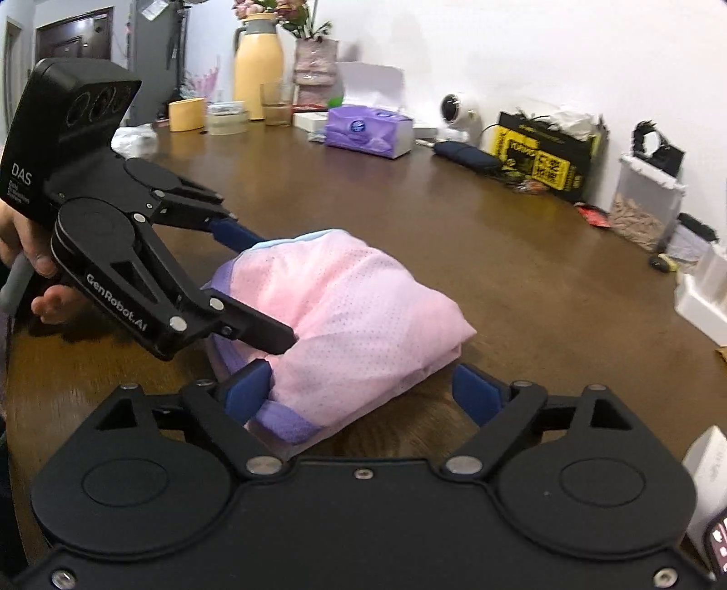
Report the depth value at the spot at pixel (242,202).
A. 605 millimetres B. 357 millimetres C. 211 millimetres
B. 357 millimetres
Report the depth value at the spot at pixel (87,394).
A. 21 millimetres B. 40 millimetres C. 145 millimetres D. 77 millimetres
C. 145 millimetres
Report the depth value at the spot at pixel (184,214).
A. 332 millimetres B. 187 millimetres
B. 187 millimetres
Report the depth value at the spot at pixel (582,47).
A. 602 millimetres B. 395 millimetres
B. 395 millimetres
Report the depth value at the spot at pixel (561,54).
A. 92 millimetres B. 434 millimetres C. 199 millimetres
B. 434 millimetres
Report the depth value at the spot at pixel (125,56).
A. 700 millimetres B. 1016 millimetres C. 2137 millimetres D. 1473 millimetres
C. 2137 millimetres
